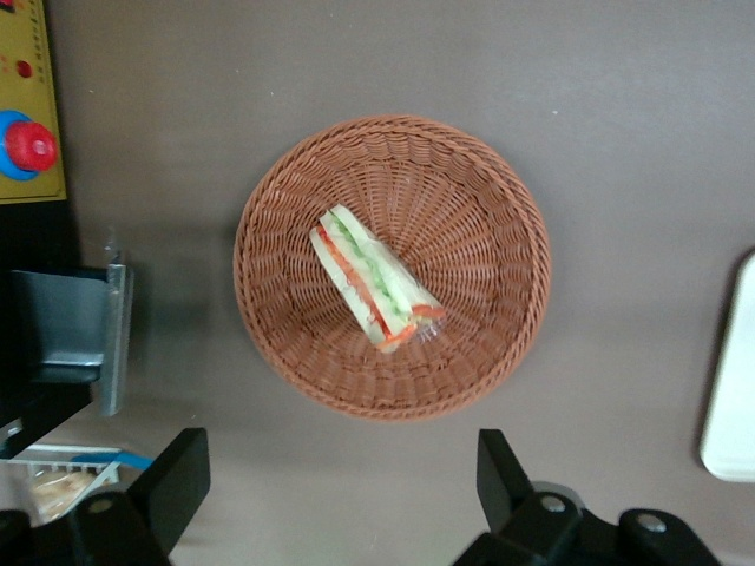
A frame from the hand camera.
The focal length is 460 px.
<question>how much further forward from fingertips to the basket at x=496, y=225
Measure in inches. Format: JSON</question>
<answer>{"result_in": 11}</answer>
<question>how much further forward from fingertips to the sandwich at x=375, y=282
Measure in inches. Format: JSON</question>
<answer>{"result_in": 9}</answer>
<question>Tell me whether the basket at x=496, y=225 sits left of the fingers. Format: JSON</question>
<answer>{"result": false}</answer>
